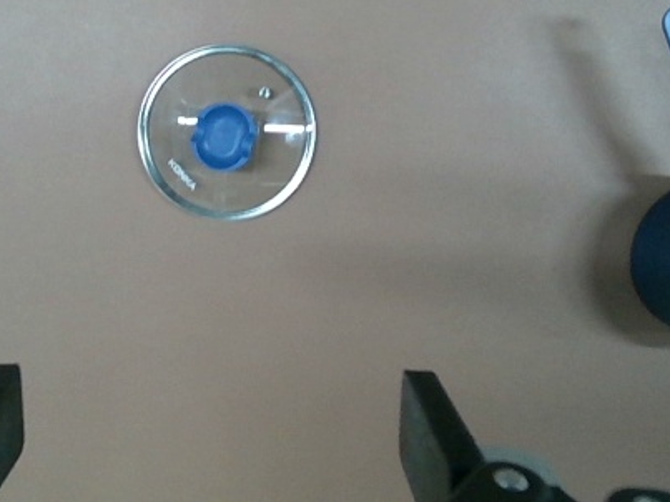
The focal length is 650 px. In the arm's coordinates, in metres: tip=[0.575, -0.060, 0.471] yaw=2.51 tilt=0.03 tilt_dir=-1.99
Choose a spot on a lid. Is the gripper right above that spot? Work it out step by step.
Lid: pixel (226, 135)
Spot straight below the gripper: (246, 196)
Gap right in the image ≈ -0.015 m
Gap up in the image ≈ 0.061 m
Image right, in the arm's axes = (cos(yaw), sin(yaw)) = (cos(2.51), sin(2.51)) = (-0.807, 0.590)
Image up, in the arm's axes = (-sin(yaw), cos(yaw)) = (-0.590, -0.807)
Move = gap right × image right + gap up × image up = -0.015 × (-0.807, 0.590) + 0.061 × (-0.590, -0.807) = (-0.024, -0.058) m
Goal = tip + move = (0.575, -0.060) + (-0.024, -0.058) = (0.551, -0.118) m
Distance to move = √((-0.024)² + (-0.058)²) = 0.063 m
Lined up (within 0.02 m)? 0.063 ≥ 0.02, so no
